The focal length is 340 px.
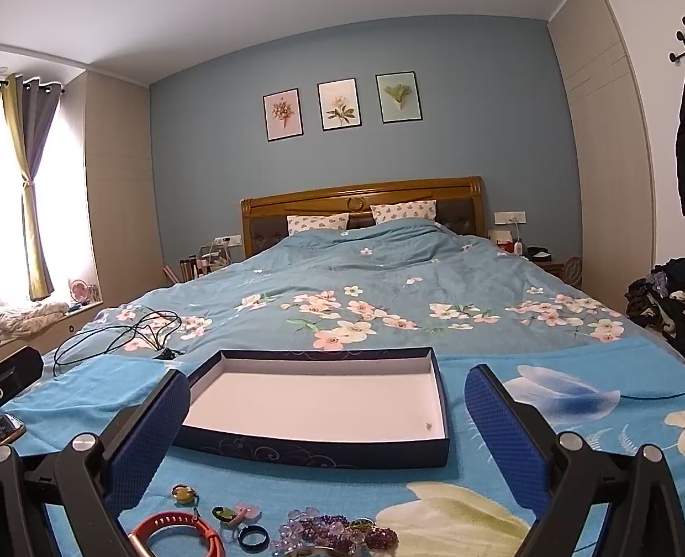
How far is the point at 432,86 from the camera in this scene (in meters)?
2.140

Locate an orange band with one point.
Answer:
[178,550]

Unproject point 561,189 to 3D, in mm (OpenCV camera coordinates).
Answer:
(1666, -668, 2119)

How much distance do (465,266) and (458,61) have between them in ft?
5.699

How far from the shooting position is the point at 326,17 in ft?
6.558

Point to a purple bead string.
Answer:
(335, 531)

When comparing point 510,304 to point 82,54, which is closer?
point 510,304

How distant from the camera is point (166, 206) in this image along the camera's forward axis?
2.729 metres

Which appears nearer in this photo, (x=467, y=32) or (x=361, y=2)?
(x=361, y=2)

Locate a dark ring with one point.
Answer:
[253,537]

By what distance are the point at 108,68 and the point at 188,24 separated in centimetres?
85.7

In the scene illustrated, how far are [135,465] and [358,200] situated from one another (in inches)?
92.95

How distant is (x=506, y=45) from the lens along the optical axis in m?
1.934

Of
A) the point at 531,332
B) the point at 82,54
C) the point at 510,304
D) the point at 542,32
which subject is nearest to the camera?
the point at 531,332

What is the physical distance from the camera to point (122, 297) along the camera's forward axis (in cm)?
231.4

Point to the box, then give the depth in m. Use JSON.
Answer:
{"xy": [319, 451], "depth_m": 0.256}

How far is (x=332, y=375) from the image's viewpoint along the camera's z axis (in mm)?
429

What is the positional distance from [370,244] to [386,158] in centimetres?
76.2

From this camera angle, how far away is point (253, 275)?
5.010 feet

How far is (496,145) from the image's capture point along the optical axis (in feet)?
7.059

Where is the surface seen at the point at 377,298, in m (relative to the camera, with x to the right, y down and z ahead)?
(0.107, 0.062, 1.034)
